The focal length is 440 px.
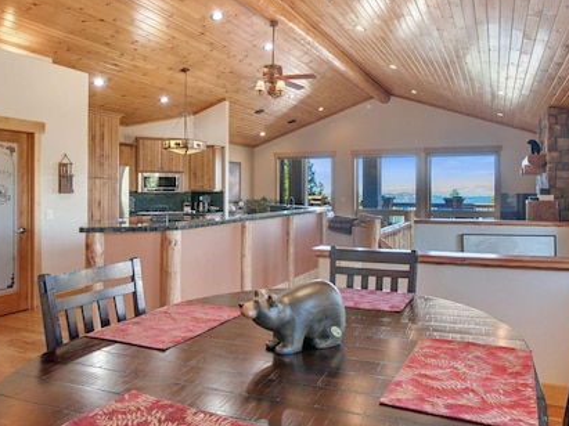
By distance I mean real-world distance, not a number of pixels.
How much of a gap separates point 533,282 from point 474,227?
356 centimetres

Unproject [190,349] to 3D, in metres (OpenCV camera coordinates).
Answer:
(-0.30, 0.44, 1.51)

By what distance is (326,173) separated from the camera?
10.8m

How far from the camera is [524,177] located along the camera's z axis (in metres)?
8.74

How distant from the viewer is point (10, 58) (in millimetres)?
4913

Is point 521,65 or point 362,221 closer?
point 521,65

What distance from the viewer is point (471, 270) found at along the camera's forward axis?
266cm

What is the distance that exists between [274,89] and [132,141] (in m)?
4.21

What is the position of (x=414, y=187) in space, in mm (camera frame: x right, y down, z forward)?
(2975, -587, 9807)

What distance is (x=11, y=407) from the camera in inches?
45.3

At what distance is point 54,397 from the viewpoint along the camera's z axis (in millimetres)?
1194

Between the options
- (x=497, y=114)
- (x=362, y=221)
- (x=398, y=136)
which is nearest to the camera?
(x=362, y=221)

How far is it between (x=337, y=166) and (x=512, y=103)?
480 cm

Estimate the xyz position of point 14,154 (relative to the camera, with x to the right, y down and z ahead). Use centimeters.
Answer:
(-285, -64, 511)

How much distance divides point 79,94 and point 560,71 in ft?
17.7

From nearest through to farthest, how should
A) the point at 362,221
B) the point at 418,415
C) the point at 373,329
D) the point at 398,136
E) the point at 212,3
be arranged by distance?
the point at 418,415 → the point at 373,329 → the point at 212,3 → the point at 362,221 → the point at 398,136

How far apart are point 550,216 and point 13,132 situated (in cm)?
658

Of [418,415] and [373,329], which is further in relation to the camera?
[373,329]

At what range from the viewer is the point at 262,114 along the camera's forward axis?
9298mm

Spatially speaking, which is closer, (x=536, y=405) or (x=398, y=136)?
(x=536, y=405)

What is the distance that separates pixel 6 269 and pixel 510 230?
5.86 m

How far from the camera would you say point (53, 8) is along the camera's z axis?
15.1 feet

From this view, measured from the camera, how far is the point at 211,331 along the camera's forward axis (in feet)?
5.52
